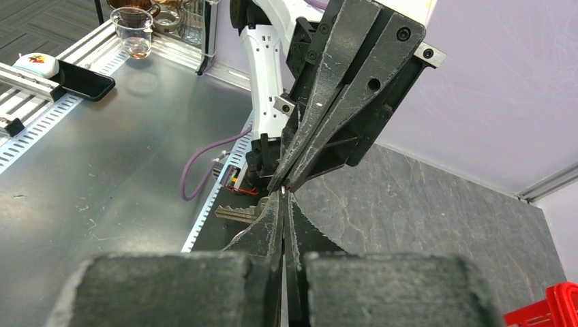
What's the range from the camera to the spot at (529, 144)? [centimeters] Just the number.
75.5
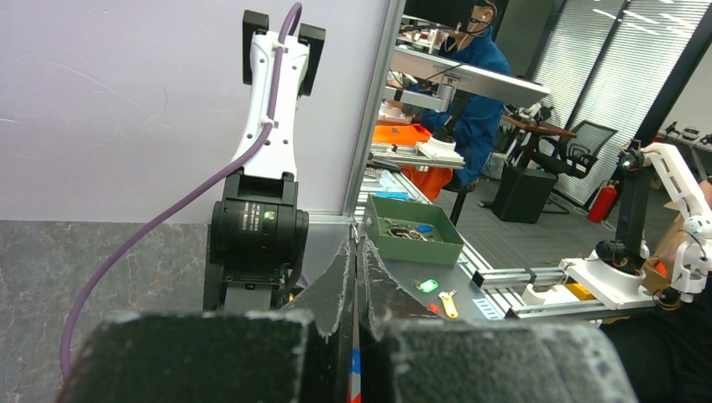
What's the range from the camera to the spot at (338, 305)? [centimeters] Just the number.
8.0
